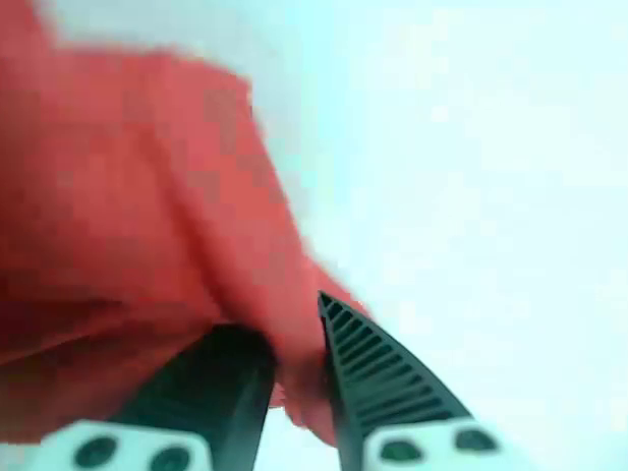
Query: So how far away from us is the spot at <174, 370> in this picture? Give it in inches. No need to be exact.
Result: 4
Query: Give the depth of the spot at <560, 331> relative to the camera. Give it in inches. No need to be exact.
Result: 6
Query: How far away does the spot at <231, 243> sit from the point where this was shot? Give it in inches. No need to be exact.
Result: 5
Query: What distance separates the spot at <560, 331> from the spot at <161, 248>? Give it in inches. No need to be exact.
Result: 5
